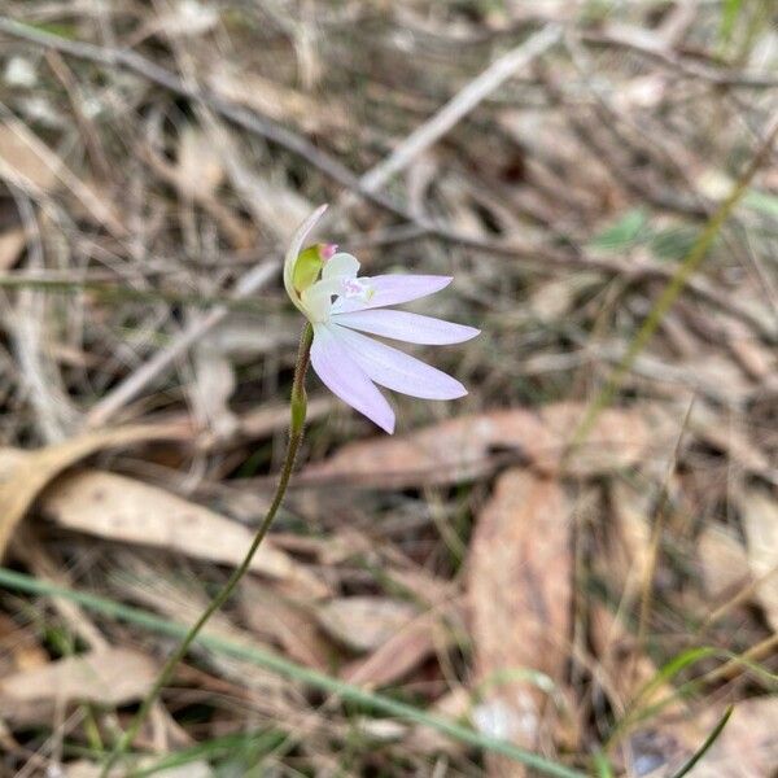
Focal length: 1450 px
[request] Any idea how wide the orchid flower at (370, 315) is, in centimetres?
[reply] roughly 2.8 cm
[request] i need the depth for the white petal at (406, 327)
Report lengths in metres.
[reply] The white petal at (406, 327) sits about 0.197 m away.
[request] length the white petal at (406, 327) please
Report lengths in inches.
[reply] Looks like 0.8 in.
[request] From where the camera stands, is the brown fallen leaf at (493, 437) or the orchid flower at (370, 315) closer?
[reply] The nearer one is the orchid flower.
